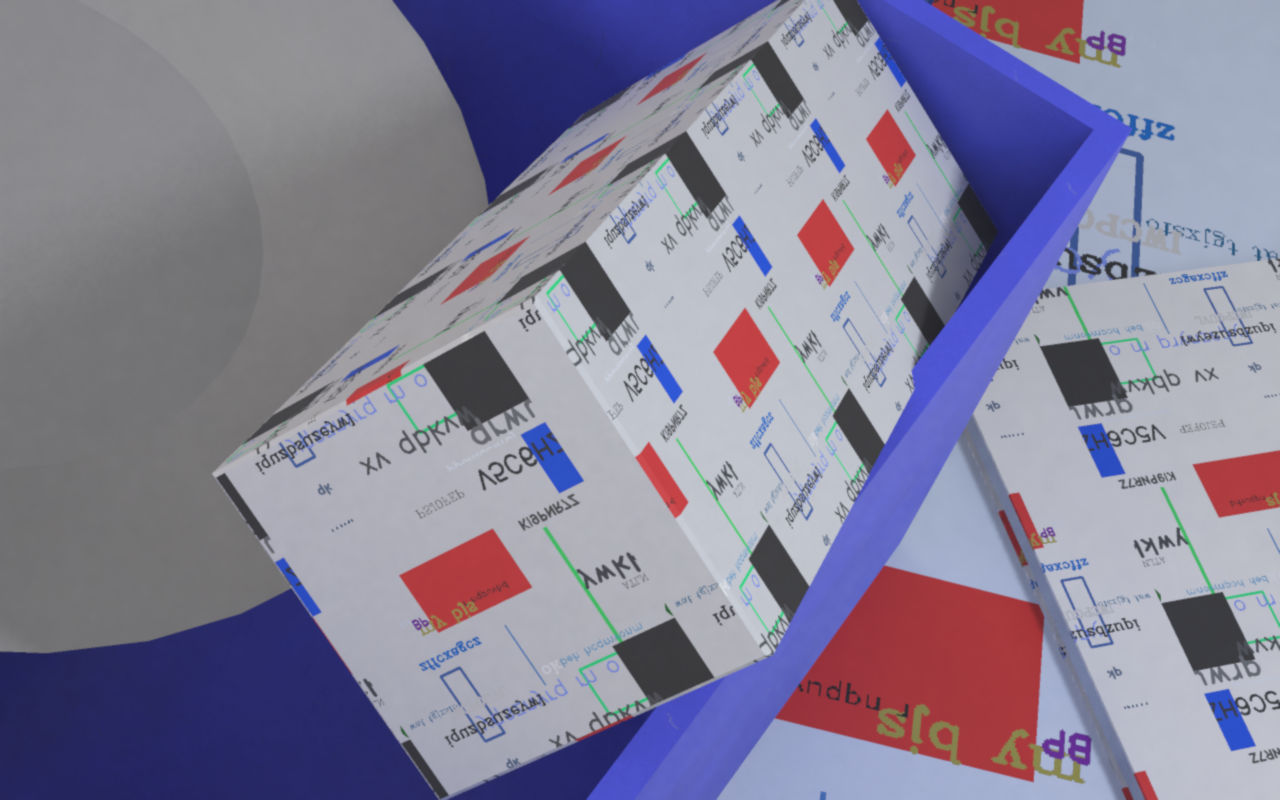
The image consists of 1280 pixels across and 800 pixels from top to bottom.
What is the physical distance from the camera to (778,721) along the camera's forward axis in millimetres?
668

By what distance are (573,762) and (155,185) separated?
0.179m

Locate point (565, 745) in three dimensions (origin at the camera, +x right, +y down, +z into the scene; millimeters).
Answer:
(-13, 58, 445)

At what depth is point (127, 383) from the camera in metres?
0.535

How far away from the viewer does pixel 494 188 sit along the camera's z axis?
0.695 metres

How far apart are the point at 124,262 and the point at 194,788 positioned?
0.138 m

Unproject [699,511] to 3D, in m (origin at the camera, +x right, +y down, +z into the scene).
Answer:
(0.010, 0.018, 0.426)

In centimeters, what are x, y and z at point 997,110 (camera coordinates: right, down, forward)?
(7.9, -6.4, 58.3)

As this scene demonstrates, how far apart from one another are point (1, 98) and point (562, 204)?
142 mm

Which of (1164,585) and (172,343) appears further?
(1164,585)

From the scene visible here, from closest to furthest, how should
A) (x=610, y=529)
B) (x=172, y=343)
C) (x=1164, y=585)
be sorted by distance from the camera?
1. (x=610, y=529)
2. (x=172, y=343)
3. (x=1164, y=585)

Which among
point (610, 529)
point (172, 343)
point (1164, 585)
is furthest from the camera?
point (1164, 585)

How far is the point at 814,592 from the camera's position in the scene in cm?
54.1

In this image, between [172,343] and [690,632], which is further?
[172,343]

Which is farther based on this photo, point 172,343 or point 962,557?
point 962,557

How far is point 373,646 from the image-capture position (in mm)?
449

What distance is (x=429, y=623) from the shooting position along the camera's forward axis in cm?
44.3

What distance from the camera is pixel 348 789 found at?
0.627 metres

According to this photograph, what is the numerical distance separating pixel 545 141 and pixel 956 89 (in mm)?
128

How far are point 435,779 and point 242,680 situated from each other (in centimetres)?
19.1

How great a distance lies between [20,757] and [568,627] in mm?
227

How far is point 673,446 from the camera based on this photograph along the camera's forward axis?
428 millimetres

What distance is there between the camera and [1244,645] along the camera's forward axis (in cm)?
70.2
